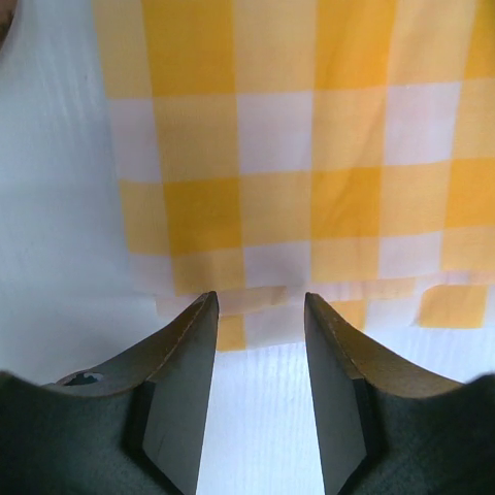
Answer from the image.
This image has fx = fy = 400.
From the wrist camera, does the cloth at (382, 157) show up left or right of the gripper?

right

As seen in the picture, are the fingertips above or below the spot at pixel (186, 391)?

above

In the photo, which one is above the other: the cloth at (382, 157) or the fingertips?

the cloth at (382, 157)

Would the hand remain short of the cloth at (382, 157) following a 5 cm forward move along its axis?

nope

